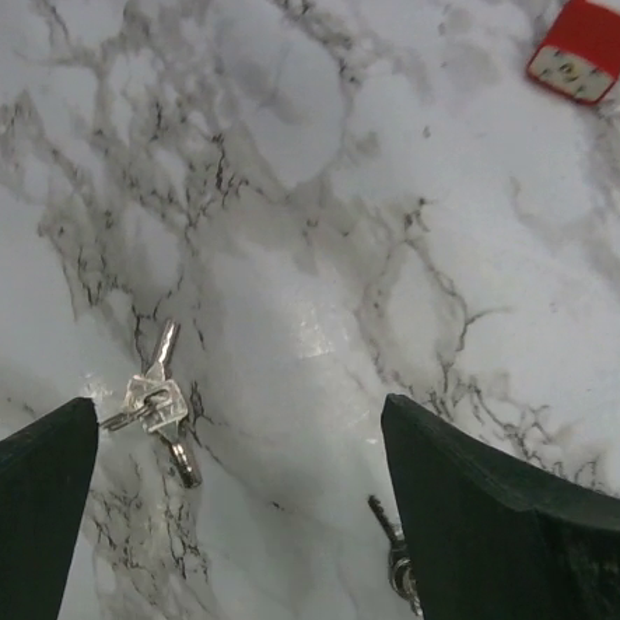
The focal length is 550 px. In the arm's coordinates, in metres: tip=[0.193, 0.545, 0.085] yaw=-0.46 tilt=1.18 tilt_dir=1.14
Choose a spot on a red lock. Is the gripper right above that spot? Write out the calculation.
Red lock: at (580, 60)
Going straight down, the gripper lands at: (257, 438)
Gap right in the image ≈ 0.132 m
Gap up in the image ≈ 0.143 m
Image right, in the arm's axes = (cos(yaw), sin(yaw)) = (cos(-0.46), sin(-0.46)) = (0.896, -0.444)
Image up, in the arm's axes = (-sin(yaw), cos(yaw)) = (0.444, 0.896)
Move = gap right × image right + gap up × image up = 0.132 × (0.896, -0.444) + 0.143 × (0.444, 0.896) = (0.182, 0.070) m
New position = tip + move = (0.193, 0.545) + (0.182, 0.070) = (0.375, 0.615) m
Length of the move = √(0.182² + 0.070²) = 0.195 m
Lined up (within 0.02 m)? 0.195 ≥ 0.02, so no
